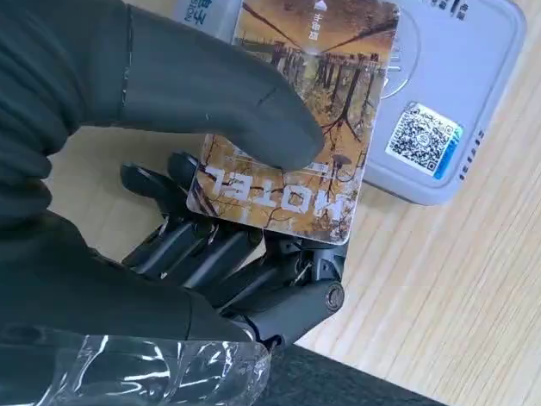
Depth of the card at pixel 336,102 from the viewer in cm? Number only.
=> 11.8
distance camera the surface at 433,215
I need it in cm. Number only.
=> 17.0
Of the surface at 256,221 and the surface at 529,200, is the latter farther from the camera? Yes or no?
=> yes
So how far away from us is the surface at 357,85 in this picture in cm? Number only.
=> 11.7
What is the direct line distance between the card at pixel 336,102 and the surface at 529,200 in cm? Number only.
=> 12.5
How far into the scene is the surface at 471,31, counting from the camera in cm? Number only.
=> 13.8
Does the camera see the surface at 459,88 at a greater distance than the surface at 529,162? Yes or no?
=> no
